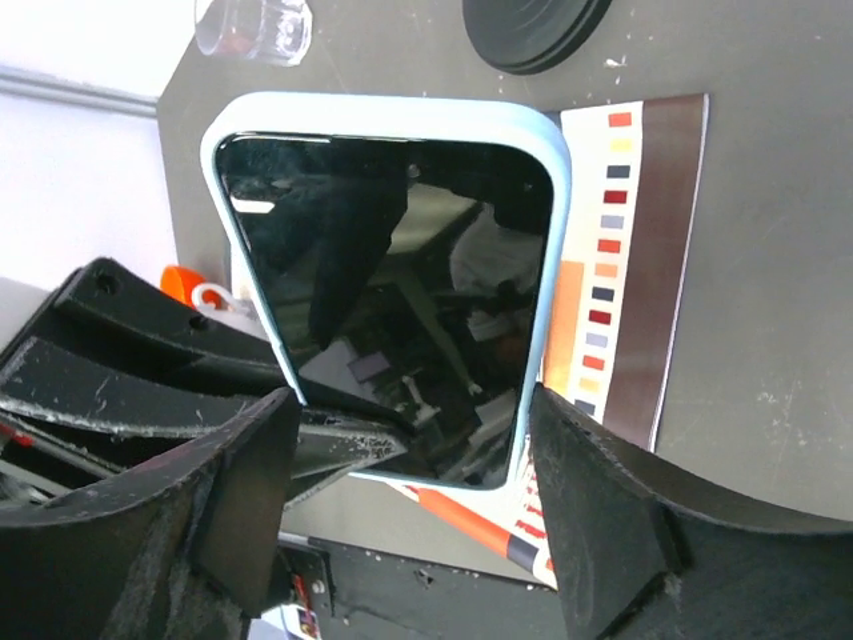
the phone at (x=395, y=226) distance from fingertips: 55 mm
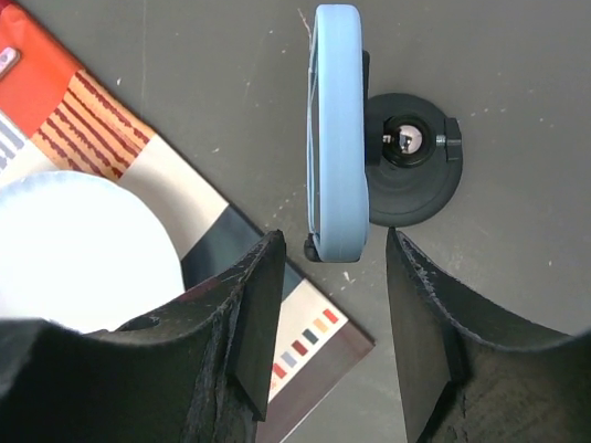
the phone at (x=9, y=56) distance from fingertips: 414 mm
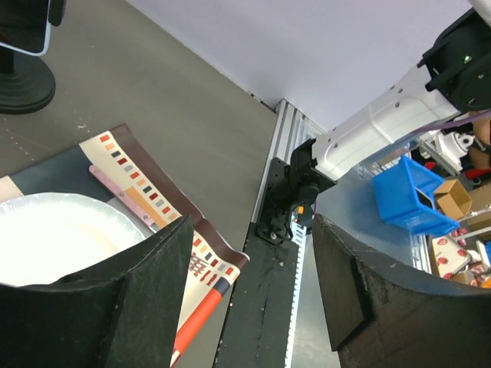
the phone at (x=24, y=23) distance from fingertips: 315 mm
